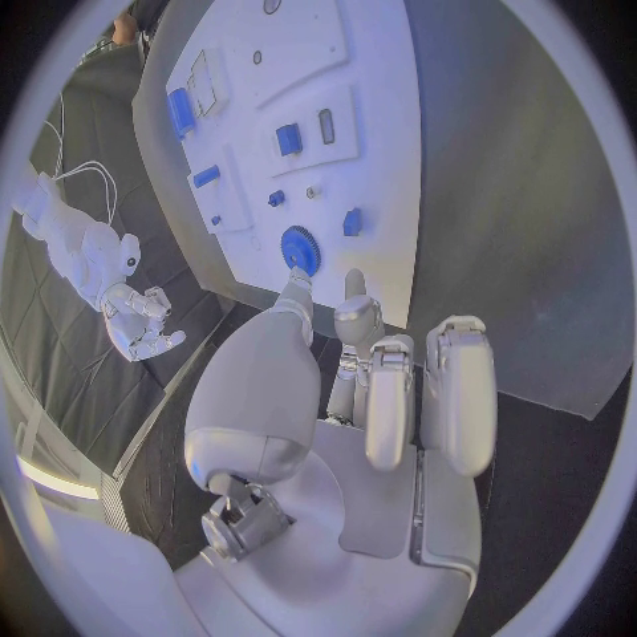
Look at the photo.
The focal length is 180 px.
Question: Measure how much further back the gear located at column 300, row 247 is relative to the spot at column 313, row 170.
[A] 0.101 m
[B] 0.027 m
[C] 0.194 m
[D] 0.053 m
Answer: D

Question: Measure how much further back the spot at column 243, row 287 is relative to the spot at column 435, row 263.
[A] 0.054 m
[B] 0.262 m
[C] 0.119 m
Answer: B

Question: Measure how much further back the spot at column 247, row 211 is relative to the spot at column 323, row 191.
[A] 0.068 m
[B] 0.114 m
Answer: A

